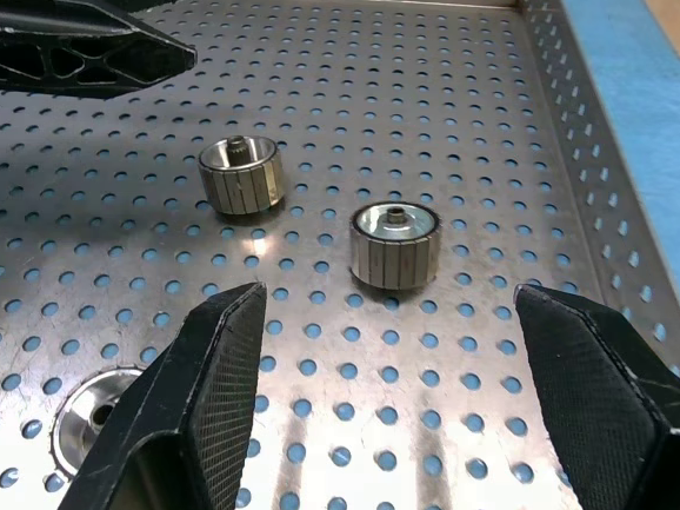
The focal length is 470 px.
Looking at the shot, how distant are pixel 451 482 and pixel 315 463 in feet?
0.147

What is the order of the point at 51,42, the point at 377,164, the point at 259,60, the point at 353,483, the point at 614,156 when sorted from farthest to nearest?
the point at 259,60 > the point at 377,164 > the point at 614,156 > the point at 353,483 > the point at 51,42

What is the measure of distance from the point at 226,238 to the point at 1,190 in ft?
0.399

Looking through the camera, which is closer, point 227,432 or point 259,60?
point 227,432

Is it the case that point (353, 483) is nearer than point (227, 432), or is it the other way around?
point (227, 432)

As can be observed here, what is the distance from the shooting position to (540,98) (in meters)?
0.275

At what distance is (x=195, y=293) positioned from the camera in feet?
0.637

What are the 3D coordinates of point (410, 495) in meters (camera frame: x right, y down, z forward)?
(0.023, 0.077, 0.148)

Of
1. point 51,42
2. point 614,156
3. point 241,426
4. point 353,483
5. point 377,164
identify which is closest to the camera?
point 241,426

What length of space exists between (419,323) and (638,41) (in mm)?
277

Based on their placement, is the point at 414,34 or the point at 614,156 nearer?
the point at 614,156

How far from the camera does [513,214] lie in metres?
0.223

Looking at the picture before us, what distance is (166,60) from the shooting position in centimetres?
13.4

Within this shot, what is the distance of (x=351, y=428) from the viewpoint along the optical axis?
6.35 inches

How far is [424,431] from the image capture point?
6.34 inches

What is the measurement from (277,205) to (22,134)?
15.6cm

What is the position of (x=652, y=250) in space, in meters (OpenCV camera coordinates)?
(0.120, -0.002, 0.176)

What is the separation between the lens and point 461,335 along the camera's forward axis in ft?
0.603

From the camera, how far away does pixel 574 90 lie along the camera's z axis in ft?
0.799

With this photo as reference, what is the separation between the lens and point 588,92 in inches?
9.13

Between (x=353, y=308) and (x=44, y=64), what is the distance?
0.132 meters

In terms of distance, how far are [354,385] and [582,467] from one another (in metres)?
0.104

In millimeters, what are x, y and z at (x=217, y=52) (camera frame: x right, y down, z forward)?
(-82, -134, 306)
